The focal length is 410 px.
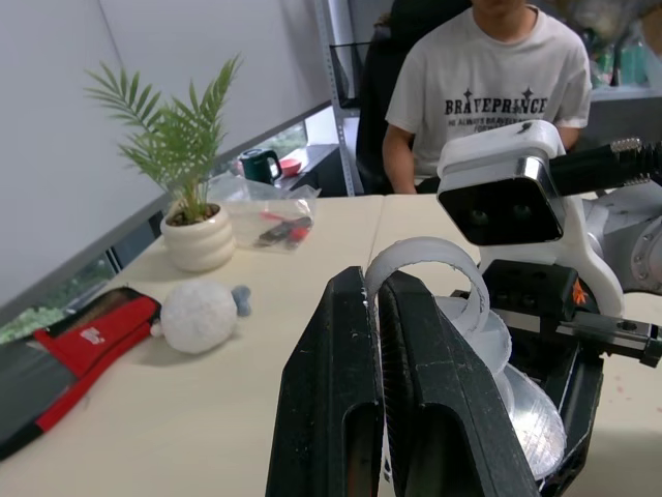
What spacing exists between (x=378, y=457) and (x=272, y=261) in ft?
1.734

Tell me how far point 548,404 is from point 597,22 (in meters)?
1.630

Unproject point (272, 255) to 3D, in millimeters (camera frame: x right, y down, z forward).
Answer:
(-85, 5, 598)

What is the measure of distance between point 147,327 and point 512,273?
0.411 metres

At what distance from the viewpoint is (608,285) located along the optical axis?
16.5cm

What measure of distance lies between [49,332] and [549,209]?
52.1 centimetres

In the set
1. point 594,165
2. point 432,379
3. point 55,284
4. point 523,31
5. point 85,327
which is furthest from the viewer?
point 523,31

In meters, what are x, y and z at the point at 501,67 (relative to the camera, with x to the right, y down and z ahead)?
(0.415, -0.450, 0.988)

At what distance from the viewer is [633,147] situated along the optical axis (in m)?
0.133

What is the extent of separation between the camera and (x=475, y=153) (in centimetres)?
15.5

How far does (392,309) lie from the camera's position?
7.9 cm

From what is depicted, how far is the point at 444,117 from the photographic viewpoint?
3.500 ft

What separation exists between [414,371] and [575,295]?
0.429 feet

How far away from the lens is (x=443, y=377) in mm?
63

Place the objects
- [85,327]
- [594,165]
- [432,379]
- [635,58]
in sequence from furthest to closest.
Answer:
[635,58]
[85,327]
[594,165]
[432,379]

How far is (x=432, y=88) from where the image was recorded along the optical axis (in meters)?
1.039

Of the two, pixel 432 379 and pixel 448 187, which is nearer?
pixel 432 379

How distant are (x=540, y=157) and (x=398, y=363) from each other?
4.37 inches

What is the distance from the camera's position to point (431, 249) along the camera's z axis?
99 millimetres

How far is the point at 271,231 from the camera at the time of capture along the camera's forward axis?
63.1 cm

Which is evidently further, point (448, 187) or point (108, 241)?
point (108, 241)

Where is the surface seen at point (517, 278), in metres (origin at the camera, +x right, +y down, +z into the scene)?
(0.079, 0.011, 0.173)
